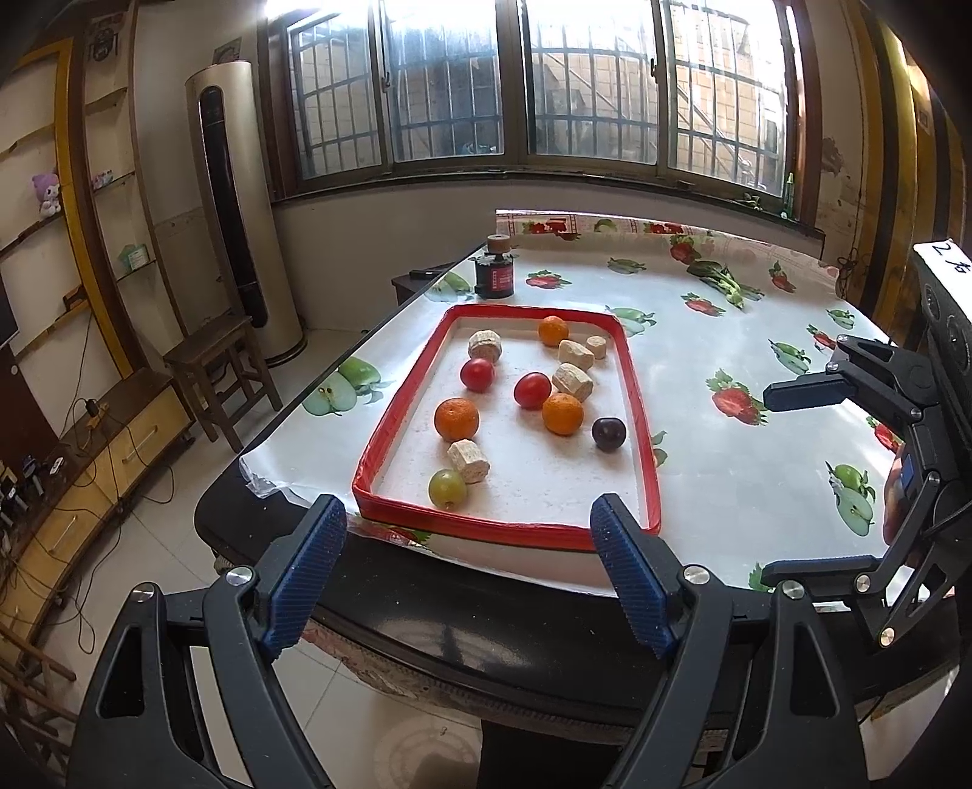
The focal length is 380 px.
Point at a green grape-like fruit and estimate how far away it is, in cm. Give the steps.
Location: (448, 487)
Endpoints: (427, 489), (467, 489)
Size in pixels = 467 − 427 = 40 px
Actual size ≈ 2.7 cm
Depth = focal length × actual size / size in pixels = 380 × 2.7 / 40 = 25.6 cm
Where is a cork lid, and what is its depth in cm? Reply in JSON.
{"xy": [498, 244], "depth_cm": 50.5}
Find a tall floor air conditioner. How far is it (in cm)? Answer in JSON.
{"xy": [242, 212], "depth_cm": 143.7}
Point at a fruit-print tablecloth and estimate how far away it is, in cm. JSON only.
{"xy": [760, 377], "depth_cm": 35.4}
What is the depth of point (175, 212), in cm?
130.2
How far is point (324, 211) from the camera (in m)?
1.716
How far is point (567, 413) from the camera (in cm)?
29.3
